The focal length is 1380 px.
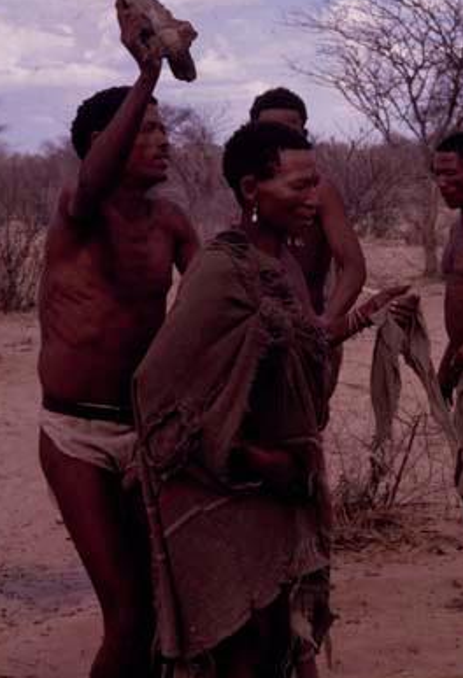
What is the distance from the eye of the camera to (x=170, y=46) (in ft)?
9.29

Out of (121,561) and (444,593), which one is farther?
(444,593)

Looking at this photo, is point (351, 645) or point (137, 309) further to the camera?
point (351, 645)

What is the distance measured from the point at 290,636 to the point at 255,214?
0.89m

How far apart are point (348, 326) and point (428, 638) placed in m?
1.42

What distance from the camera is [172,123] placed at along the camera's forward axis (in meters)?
26.3

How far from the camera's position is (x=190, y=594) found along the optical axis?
281 centimetres

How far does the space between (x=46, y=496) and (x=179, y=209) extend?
368cm

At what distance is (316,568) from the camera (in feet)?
9.44

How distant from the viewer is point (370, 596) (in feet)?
16.6

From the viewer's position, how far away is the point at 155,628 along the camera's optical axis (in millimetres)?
3137

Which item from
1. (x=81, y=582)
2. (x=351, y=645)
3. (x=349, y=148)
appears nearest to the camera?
(x=351, y=645)

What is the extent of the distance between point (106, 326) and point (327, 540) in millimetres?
691

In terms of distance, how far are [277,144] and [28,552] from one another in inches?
135

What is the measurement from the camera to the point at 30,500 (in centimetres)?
669

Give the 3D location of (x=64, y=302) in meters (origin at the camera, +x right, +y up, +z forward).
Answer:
(-0.38, 0.08, 3.13)

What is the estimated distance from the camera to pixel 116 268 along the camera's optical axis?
3.13 meters

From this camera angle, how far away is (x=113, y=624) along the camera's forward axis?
3.05 metres

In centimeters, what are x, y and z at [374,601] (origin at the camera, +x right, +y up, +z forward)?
(52, -95, 499)

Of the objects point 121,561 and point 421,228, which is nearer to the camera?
point 121,561

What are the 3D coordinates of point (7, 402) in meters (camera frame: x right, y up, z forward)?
(-1.48, -0.42, 9.17)

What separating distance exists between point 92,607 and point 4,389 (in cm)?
476

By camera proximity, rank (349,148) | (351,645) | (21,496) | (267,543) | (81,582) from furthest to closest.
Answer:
(349,148) → (21,496) → (81,582) → (351,645) → (267,543)
